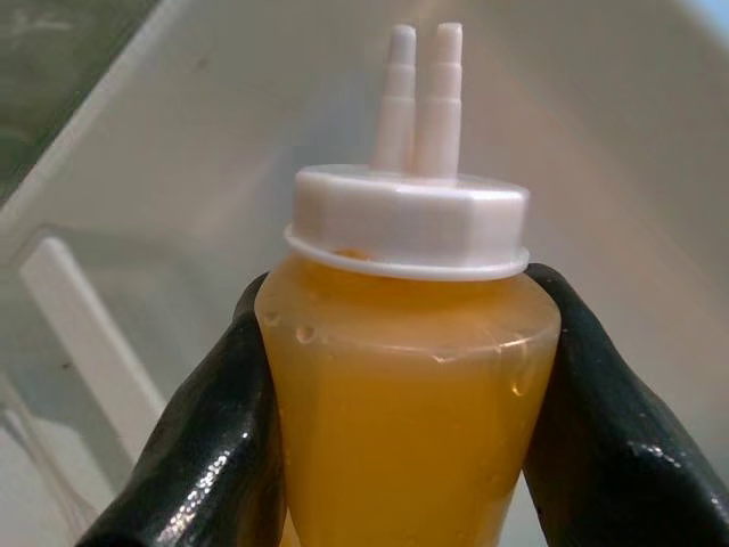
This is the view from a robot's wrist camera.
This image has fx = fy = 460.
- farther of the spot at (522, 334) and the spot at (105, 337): The spot at (105, 337).
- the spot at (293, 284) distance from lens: 0.064 m.
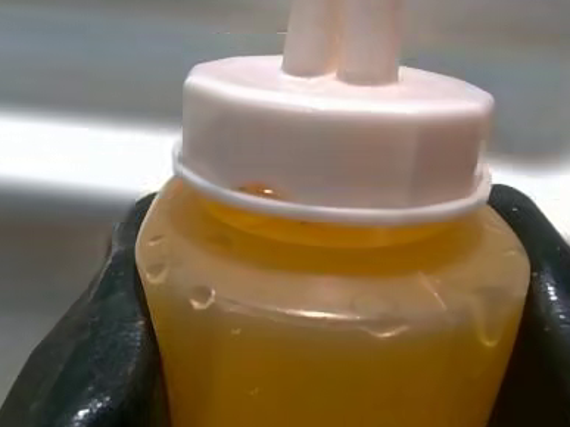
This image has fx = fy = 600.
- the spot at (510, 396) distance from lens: 0.068 m.
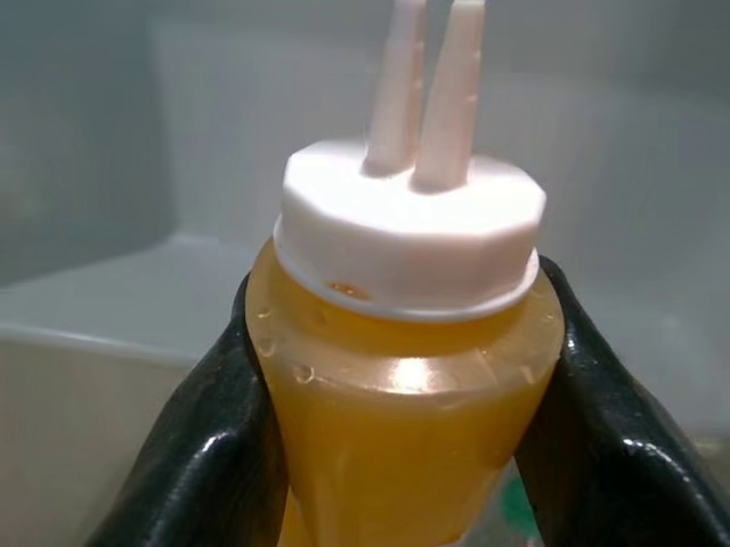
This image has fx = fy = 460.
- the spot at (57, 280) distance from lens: 0.167 m.
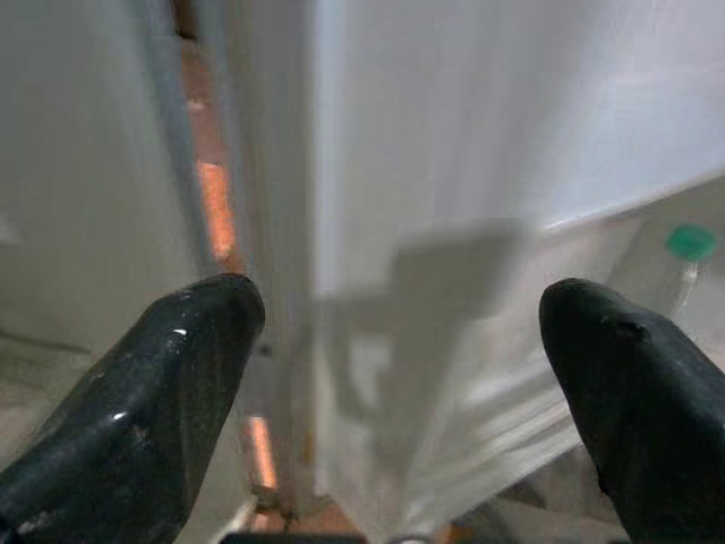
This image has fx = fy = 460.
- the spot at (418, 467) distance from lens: 0.264 m.
